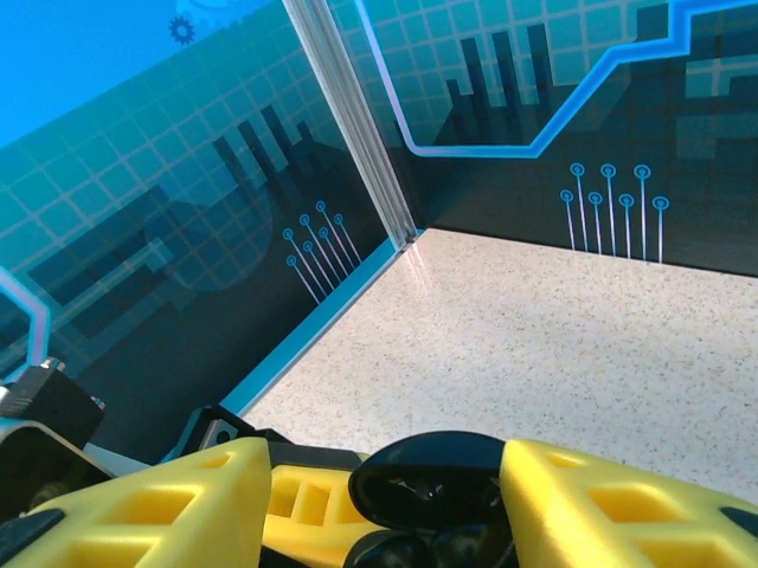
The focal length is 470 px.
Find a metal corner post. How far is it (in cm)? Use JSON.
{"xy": [312, 18], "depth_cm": 64.4}
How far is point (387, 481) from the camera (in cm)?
10.1
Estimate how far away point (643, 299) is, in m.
0.536
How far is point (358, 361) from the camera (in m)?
0.637
